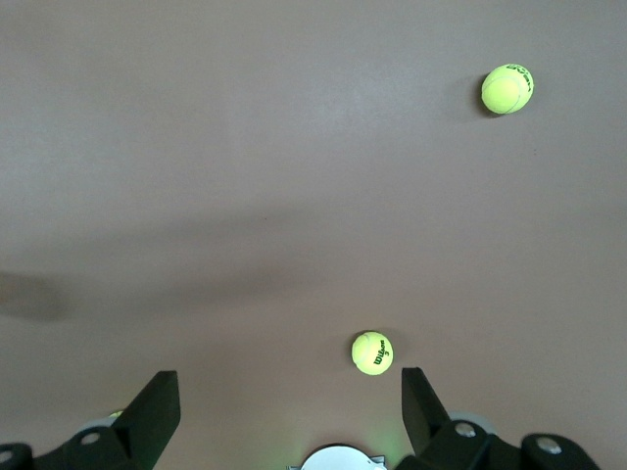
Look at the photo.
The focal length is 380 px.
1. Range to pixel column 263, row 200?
~24.0 inches
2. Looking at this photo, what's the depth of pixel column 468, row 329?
~26.2 inches
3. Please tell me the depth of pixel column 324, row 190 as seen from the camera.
~23.9 inches
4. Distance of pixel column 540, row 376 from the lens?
~27.1 inches
